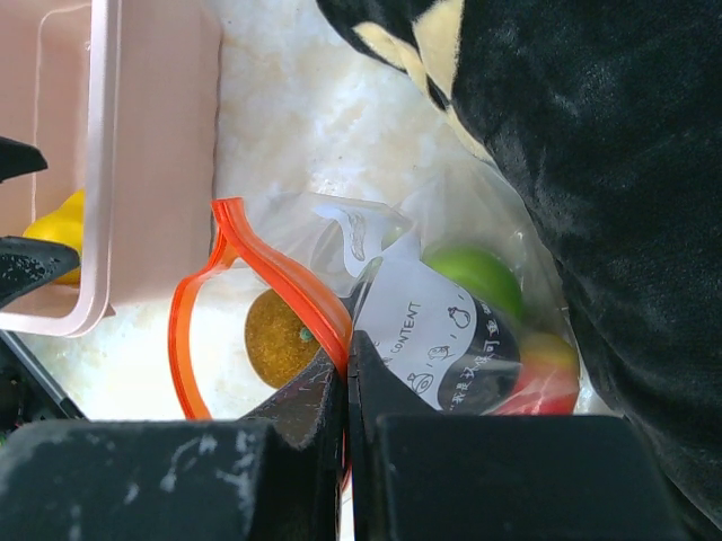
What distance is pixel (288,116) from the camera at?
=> About 0.377 metres.
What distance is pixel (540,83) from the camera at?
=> About 0.182 metres.
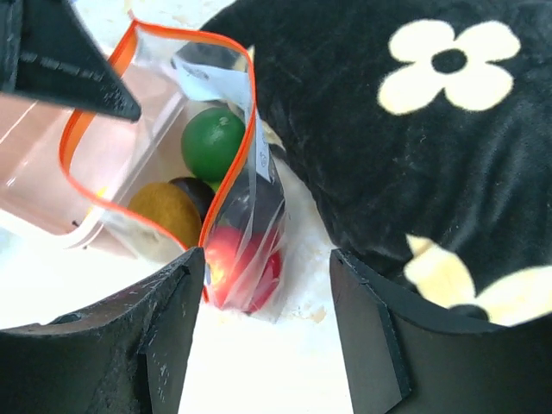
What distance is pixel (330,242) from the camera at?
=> About 0.423 metres.
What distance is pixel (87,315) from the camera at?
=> About 0.080 metres.
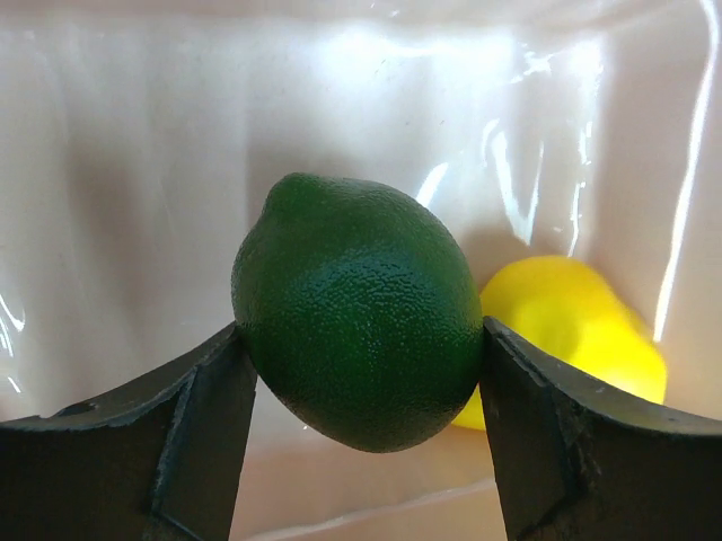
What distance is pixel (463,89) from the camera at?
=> About 0.169 metres.
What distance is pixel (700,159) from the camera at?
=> About 0.209 metres.
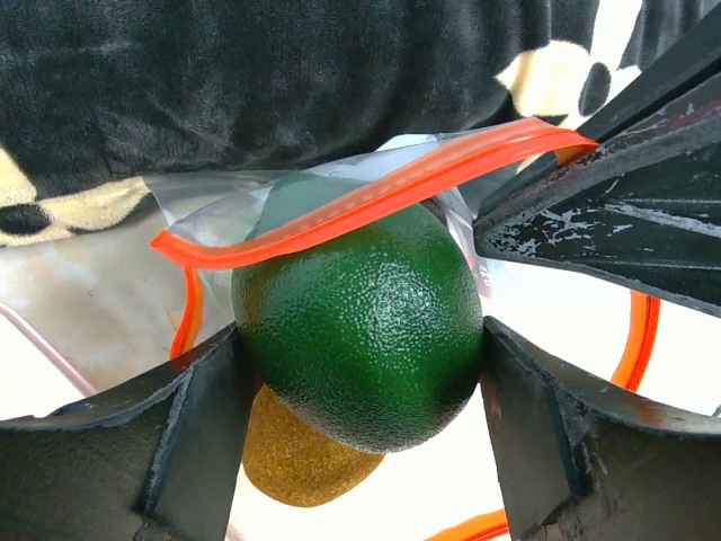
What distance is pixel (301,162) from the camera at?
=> About 0.275 metres.
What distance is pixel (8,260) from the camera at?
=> About 0.281 metres.
